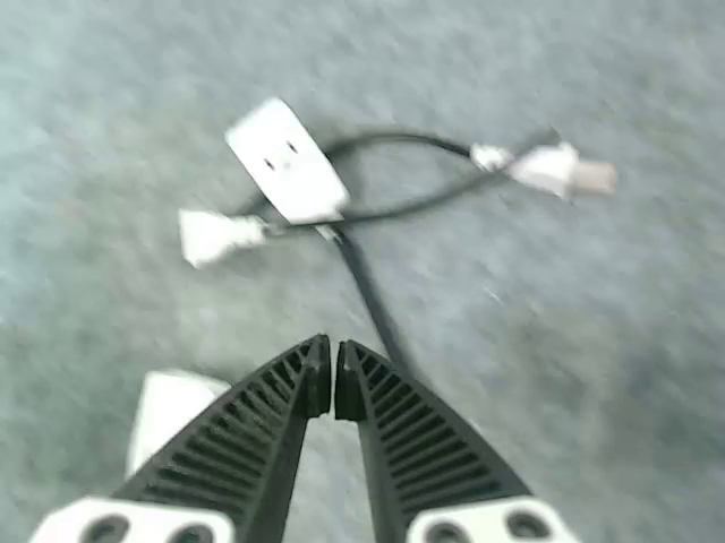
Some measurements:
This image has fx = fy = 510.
distance from camera to the loose two-prong plug at pixel (216,236)?
a) 22.0 cm
b) 40.6 cm
Answer: a
Depth estimate for the white outlet socket at pixel (284,158), please.
a) 44.9 cm
b) 31.0 cm
c) 14.8 cm
d) 21.4 cm
Answer: d
Compute the depth difference, the point at (62,55) minus the point at (659,318).
a) 11.0 cm
b) 15.8 cm
Answer: a
Is the point at (109,326) nearer the camera than the point at (223,497), or is it the reverse?
a) the point at (223,497)
b) the point at (109,326)
Answer: a
